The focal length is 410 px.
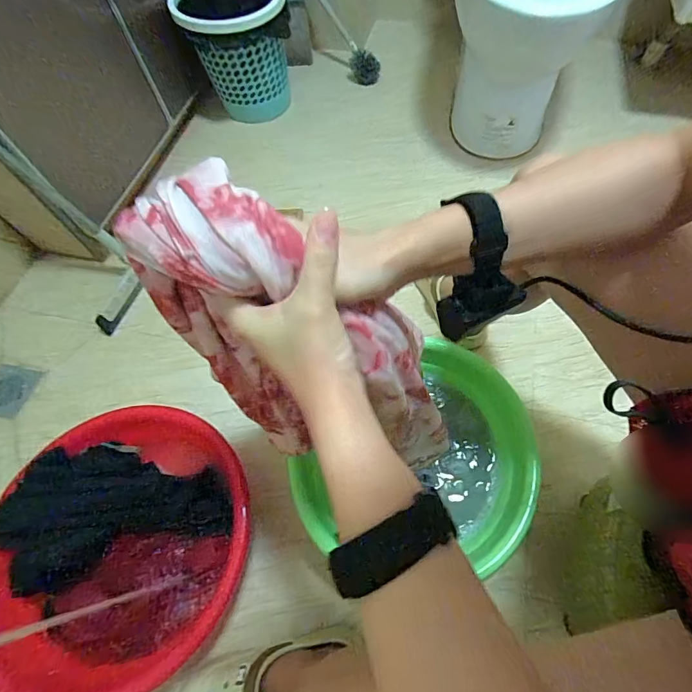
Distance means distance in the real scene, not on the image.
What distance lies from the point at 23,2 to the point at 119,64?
170 mm

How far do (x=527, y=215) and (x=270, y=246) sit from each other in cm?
18.6

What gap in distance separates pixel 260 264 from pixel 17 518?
0.61m

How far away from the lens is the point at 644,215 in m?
0.28

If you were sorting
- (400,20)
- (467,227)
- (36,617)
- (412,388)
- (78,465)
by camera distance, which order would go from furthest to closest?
(400,20), (78,465), (36,617), (412,388), (467,227)

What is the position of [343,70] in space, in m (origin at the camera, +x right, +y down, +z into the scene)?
(-0.001, -0.855, 1.214)

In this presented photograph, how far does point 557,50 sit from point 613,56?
60.7 cm

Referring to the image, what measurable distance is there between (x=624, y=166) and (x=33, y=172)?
2.922 ft

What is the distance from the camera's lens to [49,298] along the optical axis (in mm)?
922

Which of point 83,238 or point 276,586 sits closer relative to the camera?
point 276,586

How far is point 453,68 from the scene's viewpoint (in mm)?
1093

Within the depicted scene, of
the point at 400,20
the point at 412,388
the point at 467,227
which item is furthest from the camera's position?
the point at 400,20

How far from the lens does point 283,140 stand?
1.11 meters

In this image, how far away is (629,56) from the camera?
3.607 ft

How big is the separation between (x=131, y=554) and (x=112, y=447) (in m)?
0.16

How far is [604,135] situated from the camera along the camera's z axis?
1009 mm

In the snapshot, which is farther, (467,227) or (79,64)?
(79,64)

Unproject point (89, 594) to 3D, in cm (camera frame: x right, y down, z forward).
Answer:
(-34.1, 33.2, 60.3)

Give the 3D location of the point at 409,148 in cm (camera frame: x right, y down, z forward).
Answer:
(17.6, -53.0, 104.8)

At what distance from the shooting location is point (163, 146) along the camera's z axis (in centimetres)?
104.9

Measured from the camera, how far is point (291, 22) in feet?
3.29

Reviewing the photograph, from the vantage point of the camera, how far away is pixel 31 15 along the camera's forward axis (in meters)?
0.77

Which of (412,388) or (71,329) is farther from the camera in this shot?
(71,329)
